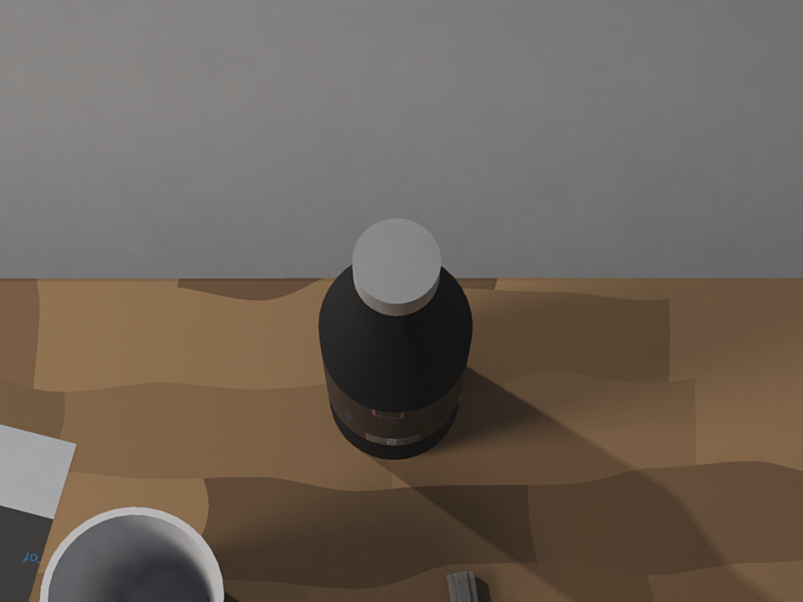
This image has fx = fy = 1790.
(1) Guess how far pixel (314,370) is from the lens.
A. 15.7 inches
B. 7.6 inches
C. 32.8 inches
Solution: C
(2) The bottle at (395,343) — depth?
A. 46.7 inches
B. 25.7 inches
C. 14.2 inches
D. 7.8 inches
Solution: B
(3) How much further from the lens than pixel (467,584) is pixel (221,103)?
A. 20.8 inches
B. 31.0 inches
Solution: B
